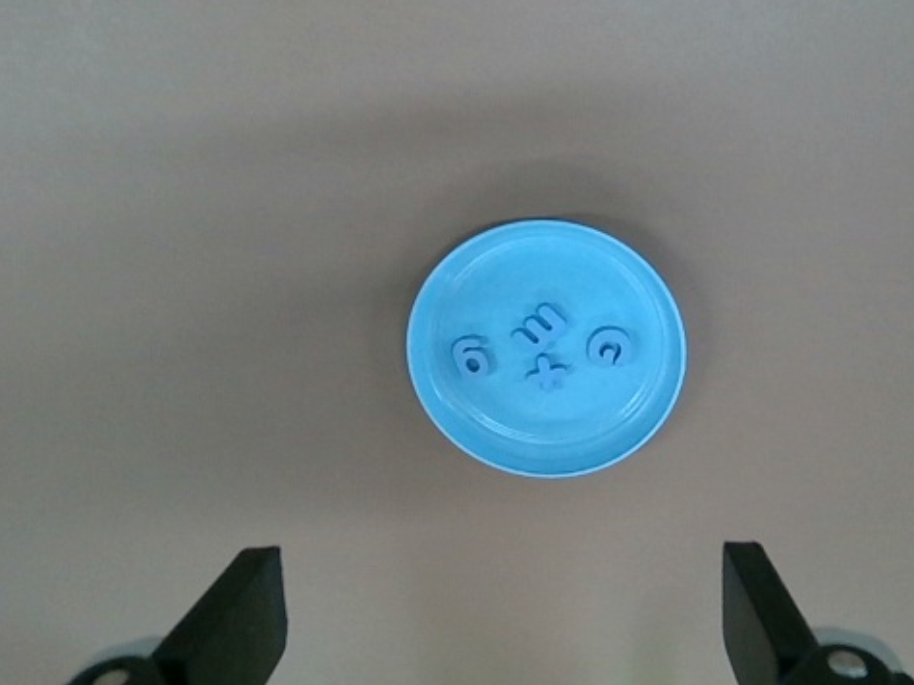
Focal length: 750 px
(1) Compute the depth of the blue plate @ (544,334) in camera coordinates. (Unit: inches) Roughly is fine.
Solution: 21
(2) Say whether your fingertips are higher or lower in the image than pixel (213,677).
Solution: higher
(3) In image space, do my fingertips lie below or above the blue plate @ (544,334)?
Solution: below
